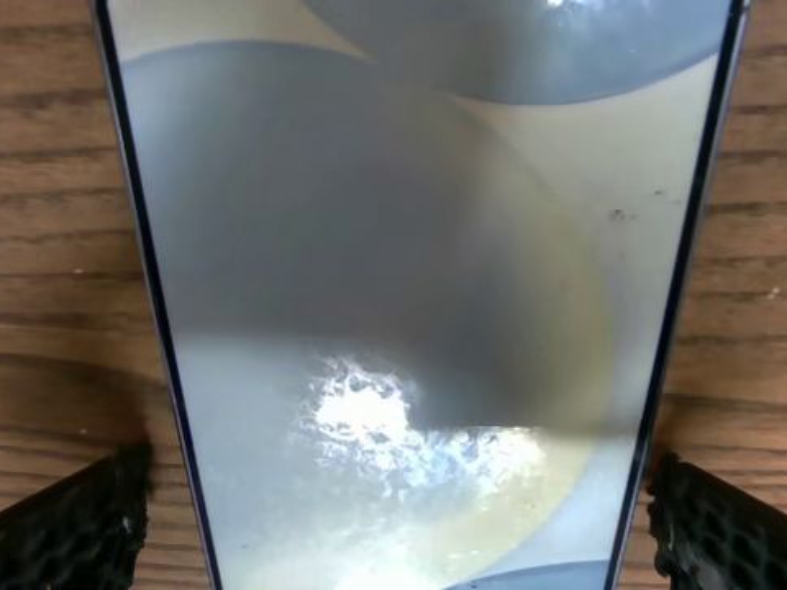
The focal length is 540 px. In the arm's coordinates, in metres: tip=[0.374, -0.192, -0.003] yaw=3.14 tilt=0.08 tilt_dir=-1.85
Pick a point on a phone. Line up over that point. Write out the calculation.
Phone: at (420, 164)
Going straight down, the gripper lands at: (399, 484)
Offset right in the picture ≈ 0.002 m
Offset up in the picture ≈ 0.056 m
Picture right, in the arm's axes = (cos(yaw), sin(yaw)) = (cos(3.14), sin(3.14)) = (-1.000, 0.002)
Picture up, in the arm's axes = (-sin(yaw), cos(yaw)) = (-0.002, -1.000)
Move = offset right × picture right + offset up × picture up = 0.002 × (-1.000, 0.002) + 0.056 × (-0.002, -1.000) = (-0.002, -0.056) m
Target = tip + move = (0.374, -0.192) + (-0.002, -0.056) = (0.372, -0.248) m
Distance to move = √((-0.002)² + (-0.056)²) = 0.056 m
Lined up to begin with (within 0.02 m)? 0.056 ≥ 0.02, so no
